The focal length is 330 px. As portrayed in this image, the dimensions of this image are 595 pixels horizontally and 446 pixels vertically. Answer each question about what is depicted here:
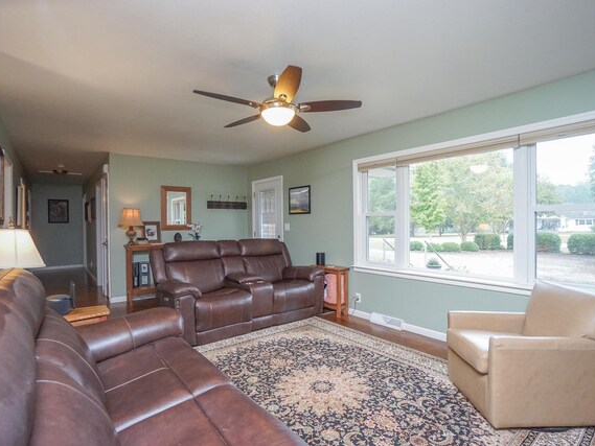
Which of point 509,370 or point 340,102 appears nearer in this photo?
point 509,370

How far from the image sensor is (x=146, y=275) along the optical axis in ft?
17.8

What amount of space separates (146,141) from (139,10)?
3034 mm

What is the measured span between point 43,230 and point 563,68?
11264 millimetres

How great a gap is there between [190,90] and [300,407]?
260 centimetres

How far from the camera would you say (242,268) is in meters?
4.34

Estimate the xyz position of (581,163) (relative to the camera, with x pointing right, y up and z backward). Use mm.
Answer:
(2269, 476, -2572)

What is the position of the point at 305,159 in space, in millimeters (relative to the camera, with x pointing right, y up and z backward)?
(135, 993, -5146)

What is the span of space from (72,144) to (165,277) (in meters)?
2.58

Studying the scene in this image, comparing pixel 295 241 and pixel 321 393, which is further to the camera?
pixel 295 241

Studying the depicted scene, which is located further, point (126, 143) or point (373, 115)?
point (126, 143)

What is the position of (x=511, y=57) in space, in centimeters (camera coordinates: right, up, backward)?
(148, 114, -225)

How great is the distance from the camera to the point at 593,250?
8.25 ft

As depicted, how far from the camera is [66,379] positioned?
3.45 feet

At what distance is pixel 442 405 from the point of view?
213cm

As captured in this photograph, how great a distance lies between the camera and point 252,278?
3.83 m

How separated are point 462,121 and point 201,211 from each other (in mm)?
4551

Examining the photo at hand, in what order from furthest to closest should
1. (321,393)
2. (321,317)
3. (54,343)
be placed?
1. (321,317)
2. (321,393)
3. (54,343)

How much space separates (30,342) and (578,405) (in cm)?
266

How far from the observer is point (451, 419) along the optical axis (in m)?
1.98

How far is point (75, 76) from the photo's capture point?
101 inches

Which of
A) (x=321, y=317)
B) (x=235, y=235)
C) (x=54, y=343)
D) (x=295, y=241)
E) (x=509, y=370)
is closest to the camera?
(x=54, y=343)

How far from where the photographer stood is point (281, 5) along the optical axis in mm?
1732
